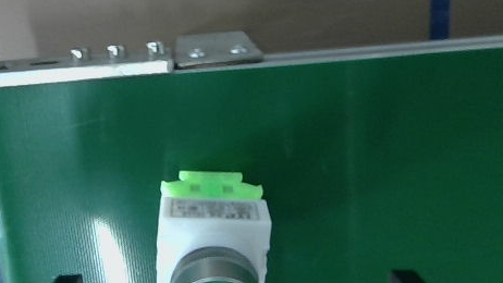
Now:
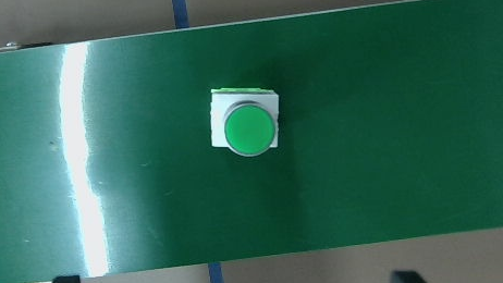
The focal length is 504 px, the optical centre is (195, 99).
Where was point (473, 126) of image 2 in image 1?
out of view
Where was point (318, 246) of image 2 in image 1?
out of view
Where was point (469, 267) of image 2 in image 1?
out of view
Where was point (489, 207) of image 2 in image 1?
out of view
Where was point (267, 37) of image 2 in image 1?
out of view
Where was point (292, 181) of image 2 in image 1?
out of view
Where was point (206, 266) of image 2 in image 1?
out of view
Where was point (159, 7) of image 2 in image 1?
out of view
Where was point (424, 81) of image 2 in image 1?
out of view
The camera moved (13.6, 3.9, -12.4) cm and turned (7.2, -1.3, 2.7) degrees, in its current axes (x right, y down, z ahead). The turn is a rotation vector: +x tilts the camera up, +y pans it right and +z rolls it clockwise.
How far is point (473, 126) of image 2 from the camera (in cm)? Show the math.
Same point in image 1: out of view, so can't triangulate
Depth: about 31.7 cm
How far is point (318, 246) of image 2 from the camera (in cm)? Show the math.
Same point in image 1: out of view, so can't triangulate
Depth: about 32.3 cm
